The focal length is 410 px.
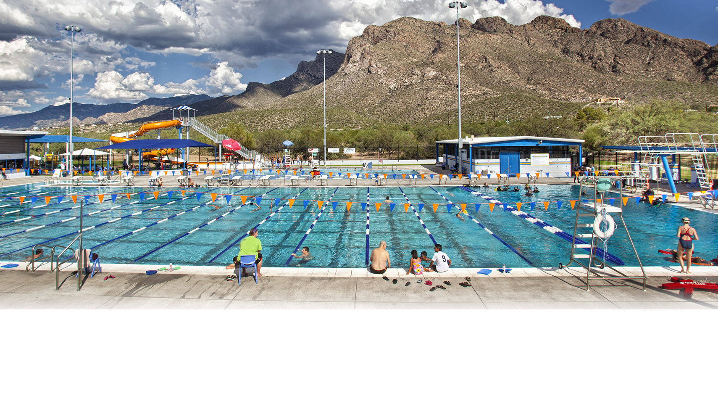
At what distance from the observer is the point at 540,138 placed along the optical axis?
98.7 feet

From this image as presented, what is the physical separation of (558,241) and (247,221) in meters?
10.8

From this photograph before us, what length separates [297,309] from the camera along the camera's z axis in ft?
21.7

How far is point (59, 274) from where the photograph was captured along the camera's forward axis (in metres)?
8.37

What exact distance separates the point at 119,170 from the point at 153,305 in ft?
127

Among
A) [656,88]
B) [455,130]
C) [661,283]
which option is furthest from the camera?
[656,88]

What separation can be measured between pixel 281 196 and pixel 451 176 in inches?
559

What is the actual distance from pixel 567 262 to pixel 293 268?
6.52 m

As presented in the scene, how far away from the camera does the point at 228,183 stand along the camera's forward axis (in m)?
27.2

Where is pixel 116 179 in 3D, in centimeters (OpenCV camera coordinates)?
(-1849, -170, 3097)

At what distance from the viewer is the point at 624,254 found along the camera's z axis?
10996mm

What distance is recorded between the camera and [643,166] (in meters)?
25.8

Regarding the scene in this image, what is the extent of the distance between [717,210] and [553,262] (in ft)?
37.3

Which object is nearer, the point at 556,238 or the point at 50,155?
the point at 556,238

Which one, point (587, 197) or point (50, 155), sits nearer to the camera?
point (587, 197)

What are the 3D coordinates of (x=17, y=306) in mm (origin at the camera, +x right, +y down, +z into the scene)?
(-5680, 1728, 6733)

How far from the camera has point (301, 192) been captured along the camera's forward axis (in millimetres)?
23744

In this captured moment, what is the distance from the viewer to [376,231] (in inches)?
556

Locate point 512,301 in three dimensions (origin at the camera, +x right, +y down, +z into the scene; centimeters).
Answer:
(254, 165, 691)

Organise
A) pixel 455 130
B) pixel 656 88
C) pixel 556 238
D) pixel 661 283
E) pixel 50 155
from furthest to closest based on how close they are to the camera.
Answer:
pixel 656 88 → pixel 455 130 → pixel 50 155 → pixel 556 238 → pixel 661 283

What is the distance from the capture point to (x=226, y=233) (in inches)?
546

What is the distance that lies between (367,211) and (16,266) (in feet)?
39.0

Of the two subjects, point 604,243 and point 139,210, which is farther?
point 139,210
